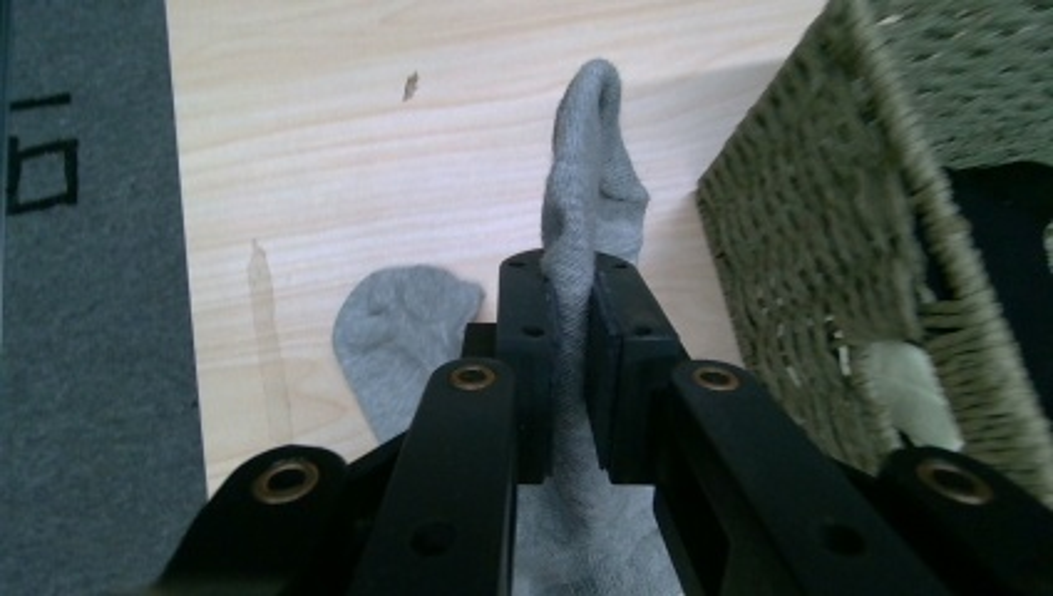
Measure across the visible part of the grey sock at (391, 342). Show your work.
Real span ≈ 6.3 cm
Opposite edges: (356, 393), (441, 270)
Span in the image = √((441 - 356)² + (393 - 270)²) = 150 px
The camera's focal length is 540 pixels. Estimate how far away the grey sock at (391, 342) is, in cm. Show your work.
Distance from the camera = focal length × real span / span in the image = 540 × 6.3 / 150 = 22.7 cm
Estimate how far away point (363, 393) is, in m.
0.227
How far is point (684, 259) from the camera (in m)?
0.247
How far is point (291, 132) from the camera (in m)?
0.254
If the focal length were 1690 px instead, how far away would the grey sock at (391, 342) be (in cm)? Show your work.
Distance from the camera = focal length × real span / span in the image = 1690 × 6.3 / 150 = 71.0 cm
